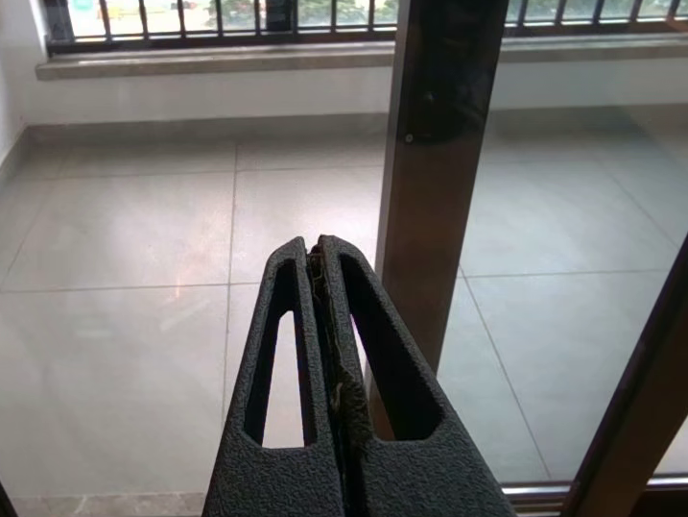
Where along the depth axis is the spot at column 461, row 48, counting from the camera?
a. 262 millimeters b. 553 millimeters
b
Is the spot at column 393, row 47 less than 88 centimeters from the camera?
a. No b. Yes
b
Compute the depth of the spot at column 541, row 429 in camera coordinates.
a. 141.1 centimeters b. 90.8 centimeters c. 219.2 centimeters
b
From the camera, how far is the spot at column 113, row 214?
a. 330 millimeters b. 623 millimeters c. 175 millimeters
b
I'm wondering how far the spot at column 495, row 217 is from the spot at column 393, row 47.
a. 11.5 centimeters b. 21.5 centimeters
b
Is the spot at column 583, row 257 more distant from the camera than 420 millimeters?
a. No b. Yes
b
